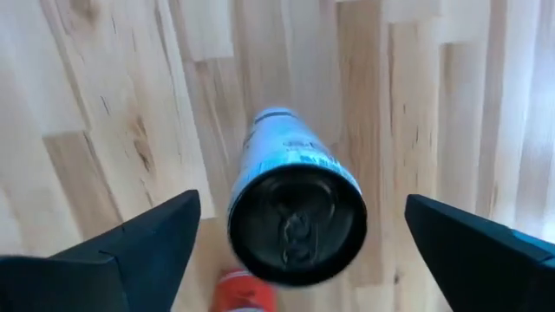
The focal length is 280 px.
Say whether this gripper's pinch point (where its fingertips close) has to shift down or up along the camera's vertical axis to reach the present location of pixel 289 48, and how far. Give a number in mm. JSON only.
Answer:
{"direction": "up", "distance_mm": 110}

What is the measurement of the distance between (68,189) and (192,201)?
0.767 ft

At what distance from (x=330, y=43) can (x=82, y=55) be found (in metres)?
0.205

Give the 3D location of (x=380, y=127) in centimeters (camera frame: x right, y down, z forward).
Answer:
(9.2, -2.8, 26.5)

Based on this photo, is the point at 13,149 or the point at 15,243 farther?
the point at 15,243

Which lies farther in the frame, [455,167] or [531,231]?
[531,231]

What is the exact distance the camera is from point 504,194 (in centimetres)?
29.5

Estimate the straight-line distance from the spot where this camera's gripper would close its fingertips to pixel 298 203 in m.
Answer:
0.005

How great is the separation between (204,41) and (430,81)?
0.666 feet

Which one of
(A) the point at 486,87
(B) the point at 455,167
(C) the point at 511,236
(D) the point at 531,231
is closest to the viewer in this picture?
(C) the point at 511,236

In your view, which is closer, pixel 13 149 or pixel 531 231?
pixel 13 149

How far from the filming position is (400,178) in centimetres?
28.1

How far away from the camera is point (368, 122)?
263mm

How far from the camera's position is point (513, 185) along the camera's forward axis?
0.961ft

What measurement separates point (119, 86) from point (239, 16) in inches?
4.59

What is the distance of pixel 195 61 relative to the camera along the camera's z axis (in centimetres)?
23.6

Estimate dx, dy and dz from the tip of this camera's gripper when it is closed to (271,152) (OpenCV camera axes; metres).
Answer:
(-0.015, -0.021, 0.010)

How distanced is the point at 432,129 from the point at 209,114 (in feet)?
0.687

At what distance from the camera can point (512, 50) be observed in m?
0.253

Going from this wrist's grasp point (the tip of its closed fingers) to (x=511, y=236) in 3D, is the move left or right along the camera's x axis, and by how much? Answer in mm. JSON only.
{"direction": "right", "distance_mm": 49}

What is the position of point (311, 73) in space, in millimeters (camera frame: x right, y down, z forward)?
(26, -73, 246)

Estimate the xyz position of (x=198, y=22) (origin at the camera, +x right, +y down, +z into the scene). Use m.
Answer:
(-0.068, -0.109, 0.228)

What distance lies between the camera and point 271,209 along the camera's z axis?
11.1 centimetres

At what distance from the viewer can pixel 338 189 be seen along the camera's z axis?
0.110m

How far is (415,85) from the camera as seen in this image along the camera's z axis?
25.6cm

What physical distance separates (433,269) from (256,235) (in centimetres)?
6.4

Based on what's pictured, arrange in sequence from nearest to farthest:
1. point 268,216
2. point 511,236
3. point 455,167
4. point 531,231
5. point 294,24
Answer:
1. point 511,236
2. point 268,216
3. point 294,24
4. point 455,167
5. point 531,231
